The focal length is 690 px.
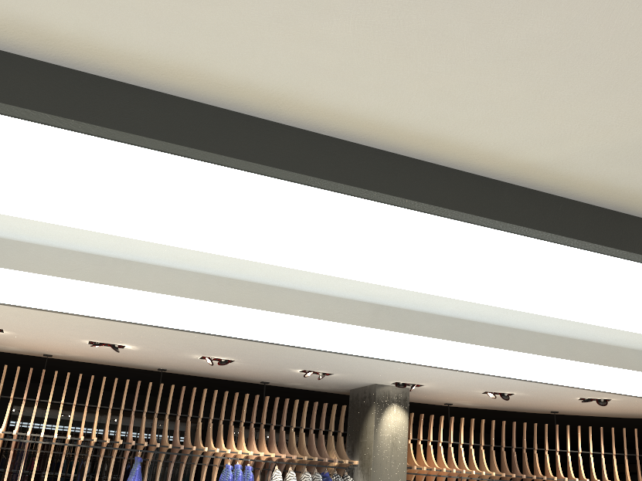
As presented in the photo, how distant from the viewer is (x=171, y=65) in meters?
2.92

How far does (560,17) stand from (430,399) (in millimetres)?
11338

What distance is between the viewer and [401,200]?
3480mm

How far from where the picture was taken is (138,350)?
10230mm

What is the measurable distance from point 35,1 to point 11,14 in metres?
0.16

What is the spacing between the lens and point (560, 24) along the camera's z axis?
2.43 m

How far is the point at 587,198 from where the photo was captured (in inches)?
151

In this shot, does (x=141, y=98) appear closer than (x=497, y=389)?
Yes

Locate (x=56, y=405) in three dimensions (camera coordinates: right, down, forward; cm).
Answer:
(-646, 404, 1722)

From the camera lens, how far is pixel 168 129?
310 cm

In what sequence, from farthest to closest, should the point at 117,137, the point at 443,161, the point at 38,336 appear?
1. the point at 38,336
2. the point at 443,161
3. the point at 117,137

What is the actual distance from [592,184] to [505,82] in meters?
1.15

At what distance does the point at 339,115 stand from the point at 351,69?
0.39 meters

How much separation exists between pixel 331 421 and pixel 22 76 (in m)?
10.5

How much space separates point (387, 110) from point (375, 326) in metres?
3.57

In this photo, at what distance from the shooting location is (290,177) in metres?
3.33

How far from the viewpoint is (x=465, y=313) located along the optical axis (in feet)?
21.5

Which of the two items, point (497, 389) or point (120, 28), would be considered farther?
point (497, 389)

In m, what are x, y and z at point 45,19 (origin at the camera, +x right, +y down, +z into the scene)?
(-1.08, -0.87, 2.70)

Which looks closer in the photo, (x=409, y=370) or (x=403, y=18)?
(x=403, y=18)

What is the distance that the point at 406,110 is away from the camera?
122 inches

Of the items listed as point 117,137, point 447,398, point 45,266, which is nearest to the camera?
point 117,137

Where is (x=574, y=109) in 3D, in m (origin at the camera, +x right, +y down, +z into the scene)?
(1.12, -0.58, 2.96)
